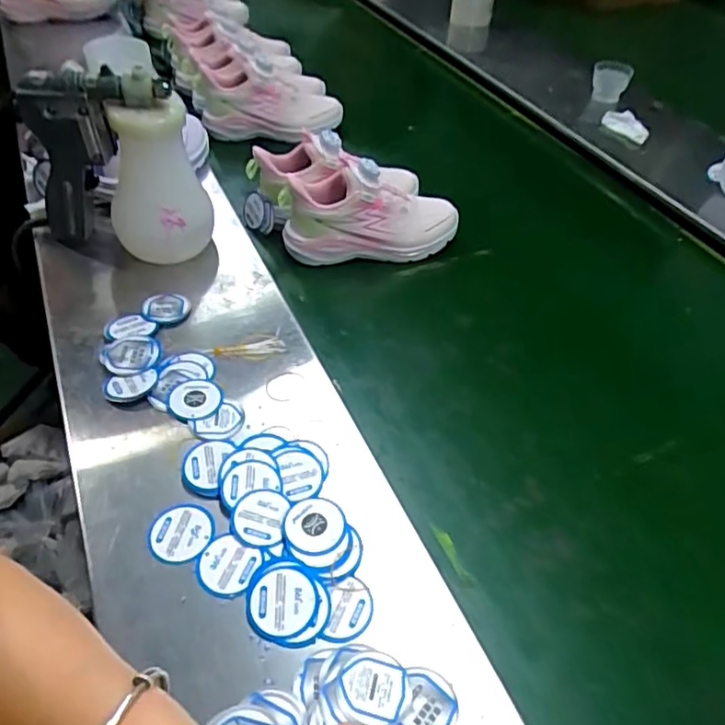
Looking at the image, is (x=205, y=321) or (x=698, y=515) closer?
(x=698, y=515)

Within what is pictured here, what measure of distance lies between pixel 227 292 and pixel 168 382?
0.448 feet

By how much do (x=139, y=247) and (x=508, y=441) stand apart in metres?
0.459

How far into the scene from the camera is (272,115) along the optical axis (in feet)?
2.840

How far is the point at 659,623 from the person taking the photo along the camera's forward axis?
1.513 feet

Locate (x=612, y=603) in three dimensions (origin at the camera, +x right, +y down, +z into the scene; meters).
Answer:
(0.196, 0.189, 0.468)

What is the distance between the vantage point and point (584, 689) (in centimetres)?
42.4

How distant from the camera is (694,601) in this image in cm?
47.5

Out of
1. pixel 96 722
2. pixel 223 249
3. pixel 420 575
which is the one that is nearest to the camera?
pixel 96 722

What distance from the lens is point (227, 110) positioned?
86.5 cm

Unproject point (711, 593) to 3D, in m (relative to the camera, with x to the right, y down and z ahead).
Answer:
(0.281, 0.186, 0.480)

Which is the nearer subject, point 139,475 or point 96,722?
point 96,722

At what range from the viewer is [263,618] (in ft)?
1.361

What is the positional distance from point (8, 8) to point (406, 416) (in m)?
1.053

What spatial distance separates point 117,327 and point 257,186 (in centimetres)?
27.3

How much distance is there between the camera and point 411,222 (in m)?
0.711

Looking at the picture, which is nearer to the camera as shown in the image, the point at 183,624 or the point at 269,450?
the point at 183,624

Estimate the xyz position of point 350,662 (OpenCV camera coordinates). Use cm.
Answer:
(-0.8, 20.1, 39.9)

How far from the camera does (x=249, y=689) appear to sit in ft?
1.265

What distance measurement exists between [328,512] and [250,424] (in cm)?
11.9

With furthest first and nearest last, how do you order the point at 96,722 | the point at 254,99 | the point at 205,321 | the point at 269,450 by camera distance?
the point at 254,99
the point at 205,321
the point at 269,450
the point at 96,722

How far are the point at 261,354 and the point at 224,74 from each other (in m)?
0.500

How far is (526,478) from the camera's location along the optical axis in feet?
1.773
